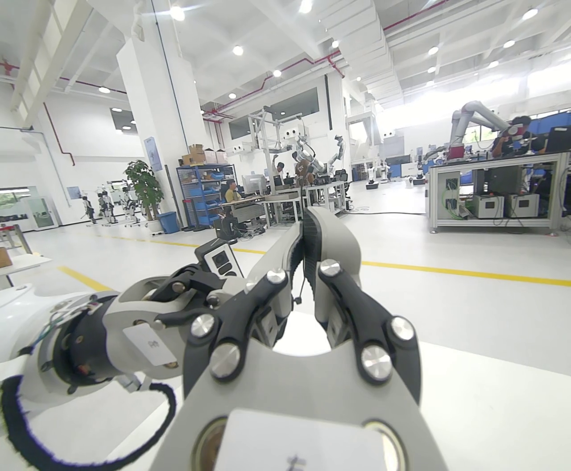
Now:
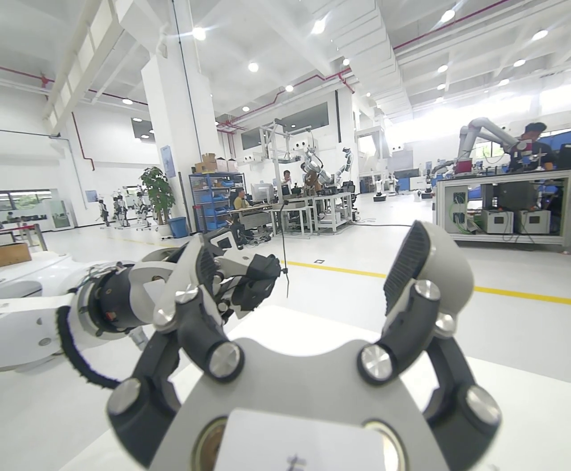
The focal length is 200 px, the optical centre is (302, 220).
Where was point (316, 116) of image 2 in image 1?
[305, 102]
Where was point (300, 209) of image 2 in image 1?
[294, 200]
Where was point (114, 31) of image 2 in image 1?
[82, 10]
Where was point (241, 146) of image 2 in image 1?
[229, 136]
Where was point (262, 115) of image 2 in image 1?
[249, 102]
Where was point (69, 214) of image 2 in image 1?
[51, 213]
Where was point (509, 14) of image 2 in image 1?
out of view
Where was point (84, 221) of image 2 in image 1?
[68, 219]
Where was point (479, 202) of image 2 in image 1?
[470, 187]
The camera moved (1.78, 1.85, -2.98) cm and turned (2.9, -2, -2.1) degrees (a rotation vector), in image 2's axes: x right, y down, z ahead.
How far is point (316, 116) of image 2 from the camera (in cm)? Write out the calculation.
In image 1: (305, 102)
Lens distortion: small
With the camera's turn undone = (305, 102) rotated by (-2.9, 2, 2.1) degrees = (316, 115)
Parallax in y = 115 - 116 = -1 px, too small to triangulate
Depth ~ 685.4 cm
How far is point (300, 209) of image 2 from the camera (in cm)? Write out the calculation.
In image 1: (294, 200)
Lens distortion: small
With the camera's turn undone = (294, 200) rotated by (-2.9, 2, 2.1) degrees = (302, 210)
Parallax in x = 302 - 300 = 2 px, too small to triangulate
Depth ~ 396.6 cm
